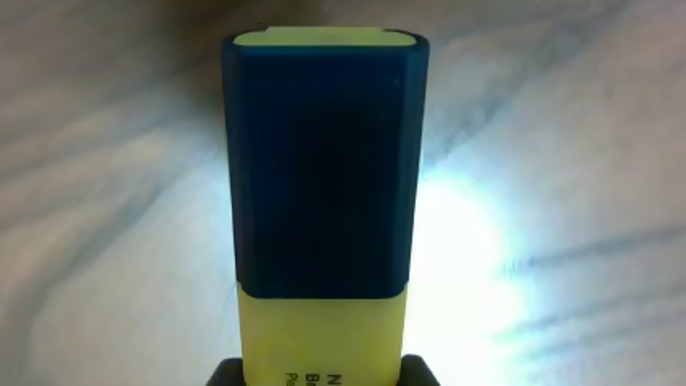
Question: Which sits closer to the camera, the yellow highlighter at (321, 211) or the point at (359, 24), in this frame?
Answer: The yellow highlighter at (321, 211)

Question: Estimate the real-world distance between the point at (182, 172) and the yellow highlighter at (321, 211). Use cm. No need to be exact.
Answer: 7 cm

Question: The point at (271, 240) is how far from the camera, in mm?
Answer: 69 mm

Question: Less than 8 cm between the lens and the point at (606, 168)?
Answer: No

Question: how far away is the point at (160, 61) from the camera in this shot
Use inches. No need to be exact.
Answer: 5 in

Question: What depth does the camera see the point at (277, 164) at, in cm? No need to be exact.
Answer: 7 cm

